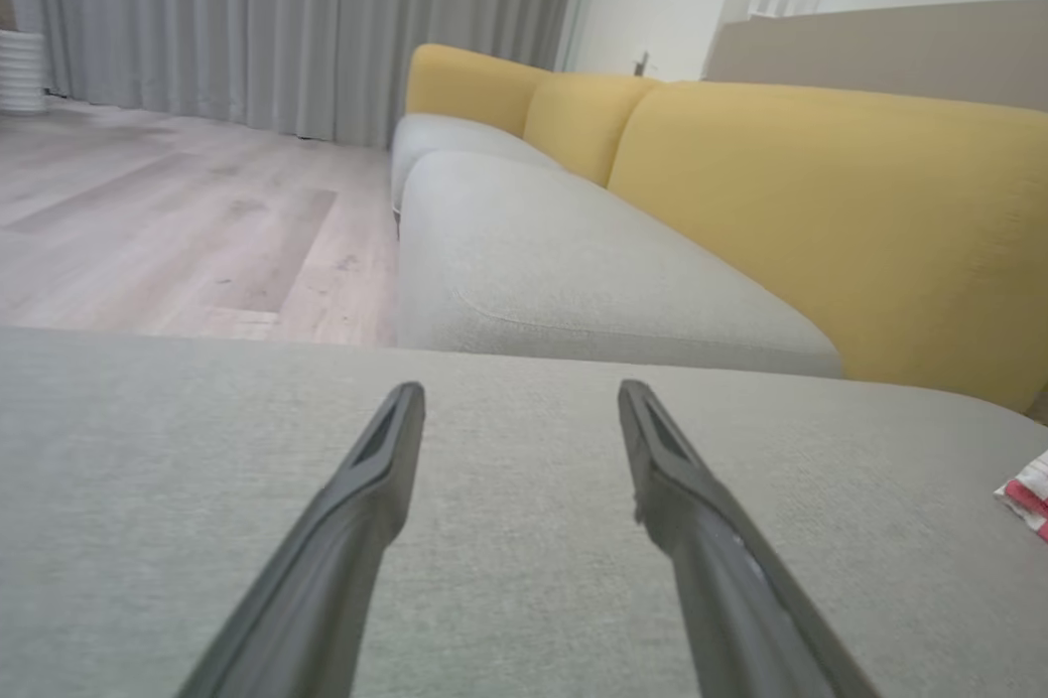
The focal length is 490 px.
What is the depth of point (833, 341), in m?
0.72
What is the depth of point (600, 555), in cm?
19.6
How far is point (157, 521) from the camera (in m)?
0.17
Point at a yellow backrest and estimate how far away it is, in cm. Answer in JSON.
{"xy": [936, 218], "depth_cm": 60.4}
